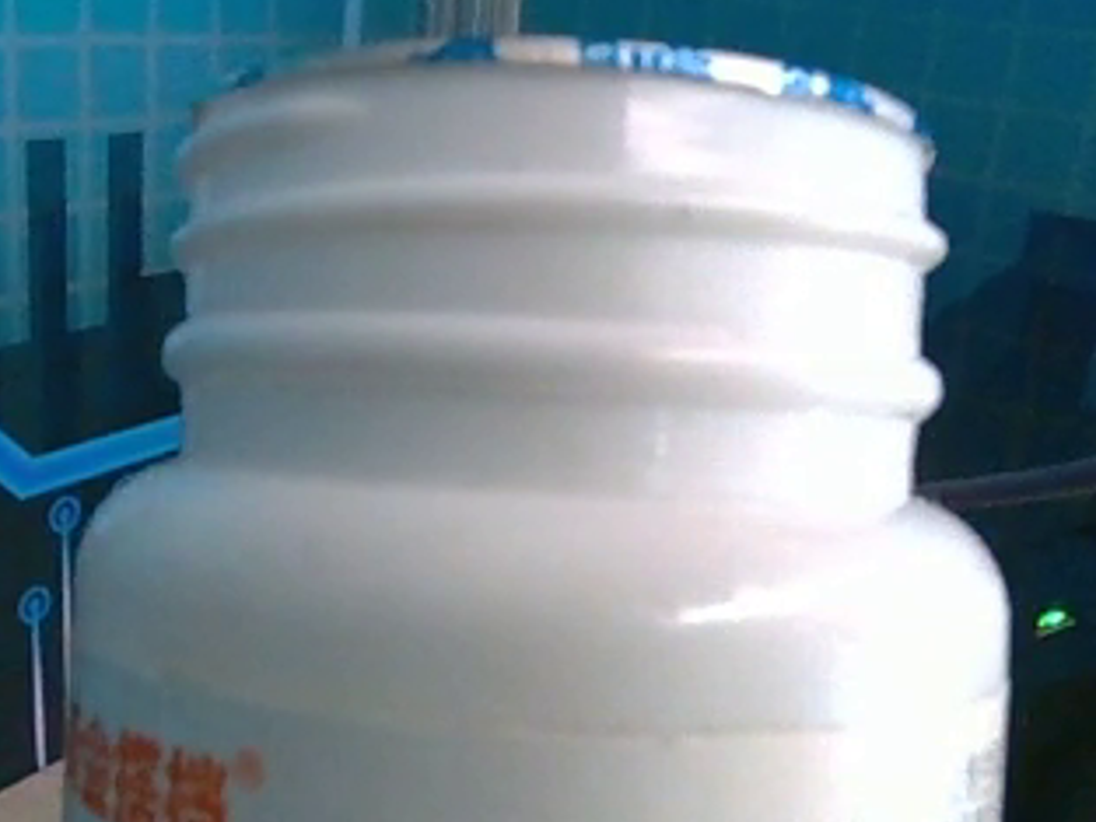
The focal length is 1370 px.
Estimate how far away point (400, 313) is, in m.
0.051
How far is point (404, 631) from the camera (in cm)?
4.7
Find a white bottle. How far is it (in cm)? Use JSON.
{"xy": [537, 697], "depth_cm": 4.7}
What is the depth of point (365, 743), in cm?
4.8
